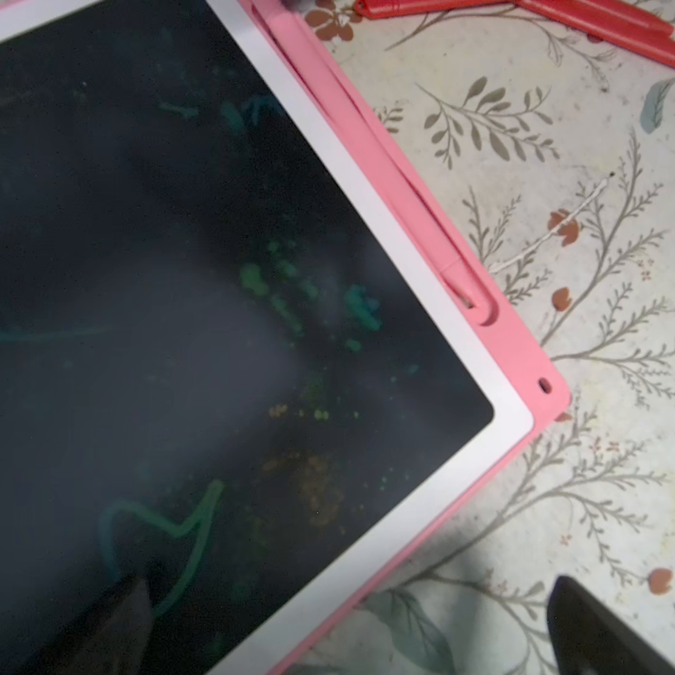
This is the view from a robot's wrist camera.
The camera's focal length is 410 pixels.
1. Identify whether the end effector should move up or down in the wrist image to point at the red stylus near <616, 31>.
up
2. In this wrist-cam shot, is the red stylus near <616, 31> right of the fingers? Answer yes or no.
yes
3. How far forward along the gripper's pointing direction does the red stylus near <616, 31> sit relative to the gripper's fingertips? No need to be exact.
130 mm
